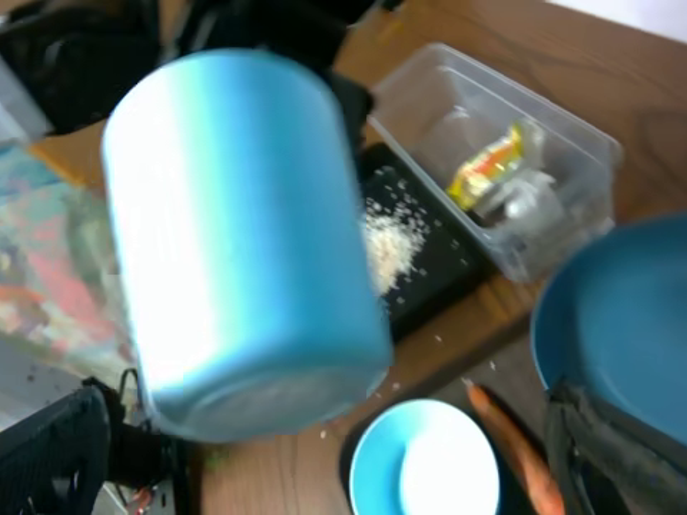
In the wrist view, the vertical jog that puts the tool tip in line with the carrot is 21 cm down.
The distance from the fingertips to the dark blue bowl @ (656, 322) is 38 cm.
The carrot lies ahead of the gripper tips, along the gripper axis, by 17 cm.
With the gripper as reference, the carrot sits to the right.
